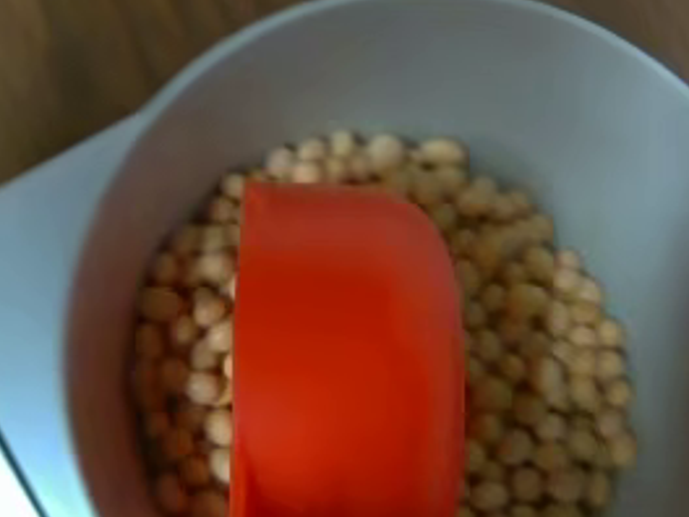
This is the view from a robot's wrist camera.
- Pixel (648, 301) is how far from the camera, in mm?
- About 169 millimeters
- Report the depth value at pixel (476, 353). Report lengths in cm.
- About 17.0 centimeters
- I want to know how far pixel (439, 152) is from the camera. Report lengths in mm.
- About 176 millimeters
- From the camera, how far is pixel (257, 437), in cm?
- About 10.2 centimeters
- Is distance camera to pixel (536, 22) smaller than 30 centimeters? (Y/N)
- Y
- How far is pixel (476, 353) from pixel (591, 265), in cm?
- About 3.0 centimeters
